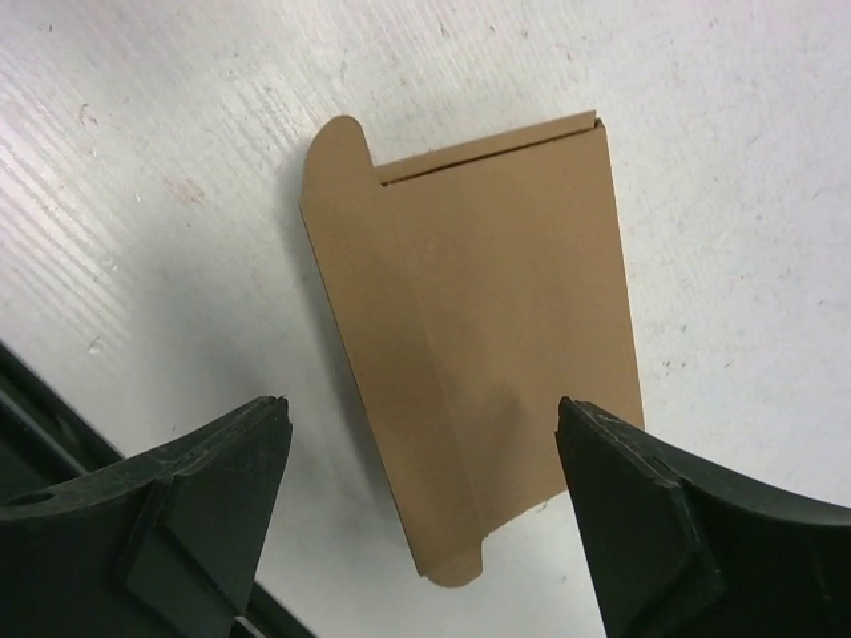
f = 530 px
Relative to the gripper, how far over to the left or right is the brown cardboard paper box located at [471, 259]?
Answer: Right: 1.8cm
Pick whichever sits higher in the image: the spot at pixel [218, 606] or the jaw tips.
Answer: The jaw tips
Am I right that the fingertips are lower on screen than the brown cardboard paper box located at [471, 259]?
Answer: Yes
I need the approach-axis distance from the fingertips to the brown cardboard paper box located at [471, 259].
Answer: ~3.7cm
